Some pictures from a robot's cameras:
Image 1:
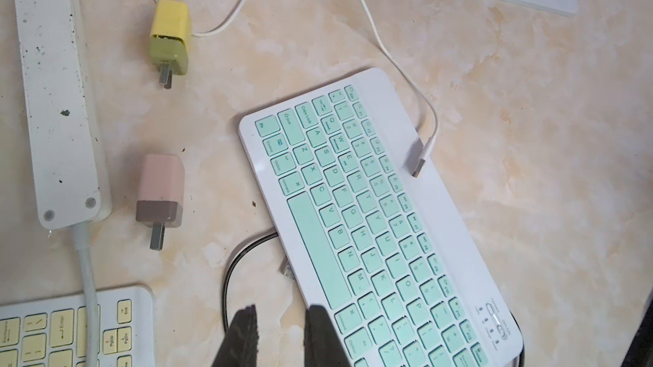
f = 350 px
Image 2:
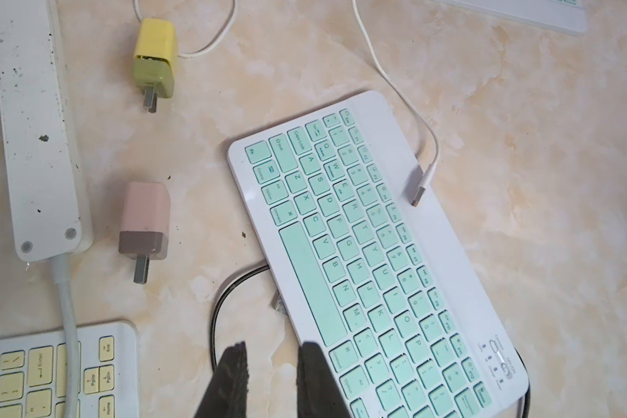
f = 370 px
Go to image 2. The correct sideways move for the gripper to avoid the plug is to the right.
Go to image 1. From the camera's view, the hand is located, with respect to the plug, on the right.
